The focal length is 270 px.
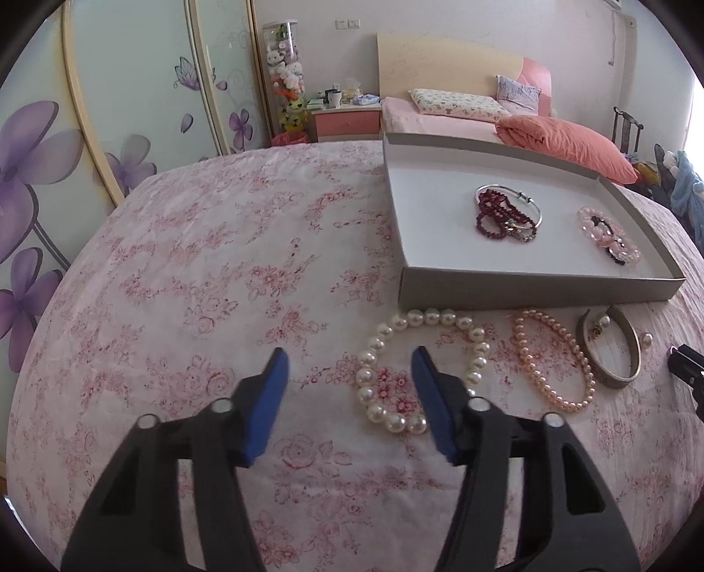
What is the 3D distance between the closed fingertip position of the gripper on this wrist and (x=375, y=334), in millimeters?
20

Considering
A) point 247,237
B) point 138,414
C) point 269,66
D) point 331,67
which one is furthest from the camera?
point 331,67

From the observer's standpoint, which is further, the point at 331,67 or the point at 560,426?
the point at 331,67

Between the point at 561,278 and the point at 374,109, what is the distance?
5.924ft

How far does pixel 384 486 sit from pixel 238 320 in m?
0.121

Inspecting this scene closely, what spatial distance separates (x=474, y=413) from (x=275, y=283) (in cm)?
13.9

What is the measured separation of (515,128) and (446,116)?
492mm

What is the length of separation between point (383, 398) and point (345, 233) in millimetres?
122

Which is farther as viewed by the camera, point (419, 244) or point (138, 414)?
point (419, 244)

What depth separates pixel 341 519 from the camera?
0.273 feet

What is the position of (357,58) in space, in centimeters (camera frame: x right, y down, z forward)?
(4.8, -168.2, 145.8)

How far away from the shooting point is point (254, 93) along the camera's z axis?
58.37 inches

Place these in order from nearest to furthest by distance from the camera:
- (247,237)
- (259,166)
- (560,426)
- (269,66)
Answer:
(560,426) < (247,237) < (259,166) < (269,66)

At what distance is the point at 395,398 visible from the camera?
0.120 meters

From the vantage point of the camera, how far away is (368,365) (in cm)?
13.0

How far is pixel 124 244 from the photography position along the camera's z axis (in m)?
0.220

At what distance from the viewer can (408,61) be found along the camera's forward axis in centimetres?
140.8

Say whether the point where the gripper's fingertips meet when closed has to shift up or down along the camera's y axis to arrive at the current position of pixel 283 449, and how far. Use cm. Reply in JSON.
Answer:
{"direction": "down", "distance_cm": 4.0}

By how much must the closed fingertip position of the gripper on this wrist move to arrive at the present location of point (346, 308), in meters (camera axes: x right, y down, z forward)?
(-0.002, -0.022, 0.025)

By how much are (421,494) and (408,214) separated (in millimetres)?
191

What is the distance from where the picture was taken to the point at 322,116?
1546 mm

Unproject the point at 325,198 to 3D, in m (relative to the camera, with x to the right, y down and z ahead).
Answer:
(-0.023, -0.079, 0.232)

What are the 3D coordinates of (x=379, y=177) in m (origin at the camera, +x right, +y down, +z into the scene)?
(0.029, -0.110, 0.255)

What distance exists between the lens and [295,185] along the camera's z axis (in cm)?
25.5

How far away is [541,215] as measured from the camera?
0.658ft

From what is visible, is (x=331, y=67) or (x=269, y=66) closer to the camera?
(x=269, y=66)

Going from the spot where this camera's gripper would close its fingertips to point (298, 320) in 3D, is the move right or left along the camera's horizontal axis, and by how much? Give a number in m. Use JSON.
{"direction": "left", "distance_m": 0.030}
